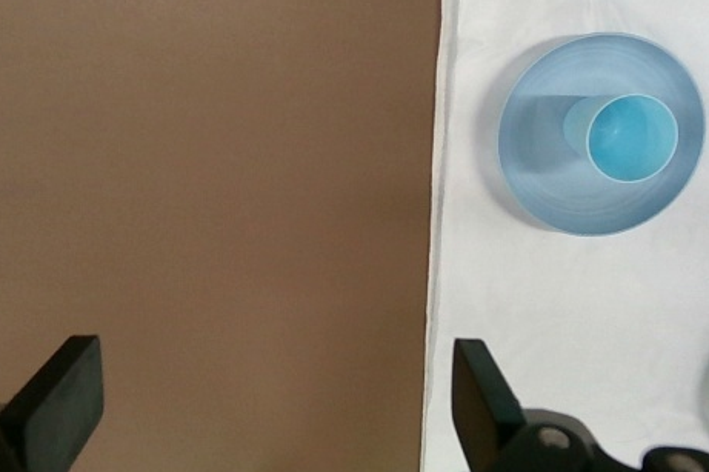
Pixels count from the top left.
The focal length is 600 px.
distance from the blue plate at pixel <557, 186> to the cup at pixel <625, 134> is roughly 81 mm
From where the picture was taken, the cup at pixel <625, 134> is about 549 mm away.
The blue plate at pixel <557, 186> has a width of 197 mm.
